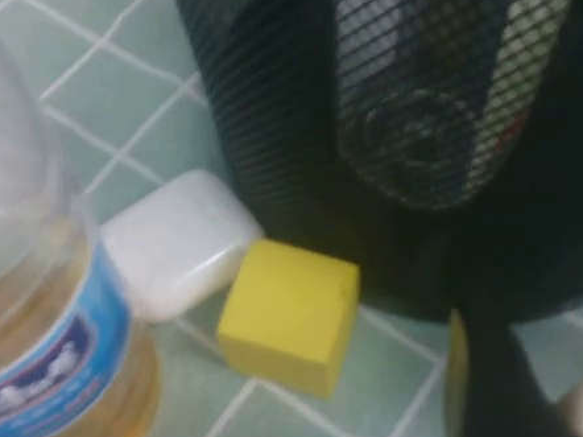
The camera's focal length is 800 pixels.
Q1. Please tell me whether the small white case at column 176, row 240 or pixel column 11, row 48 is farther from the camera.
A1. pixel column 11, row 48

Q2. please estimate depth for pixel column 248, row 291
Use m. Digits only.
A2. 0.301

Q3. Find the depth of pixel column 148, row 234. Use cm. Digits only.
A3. 32.9

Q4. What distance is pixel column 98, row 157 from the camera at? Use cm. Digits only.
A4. 39.4

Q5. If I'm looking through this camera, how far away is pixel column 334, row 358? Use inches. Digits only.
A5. 11.9

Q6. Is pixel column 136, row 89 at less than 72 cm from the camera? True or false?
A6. true

